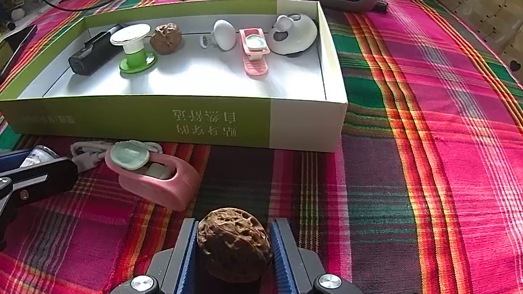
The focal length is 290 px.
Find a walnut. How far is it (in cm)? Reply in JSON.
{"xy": [235, 247], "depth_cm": 9.9}
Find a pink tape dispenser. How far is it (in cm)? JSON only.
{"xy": [164, 179], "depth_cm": 13.2}
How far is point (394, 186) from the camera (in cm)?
13.8
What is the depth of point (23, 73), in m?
0.190
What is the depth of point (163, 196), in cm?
13.0
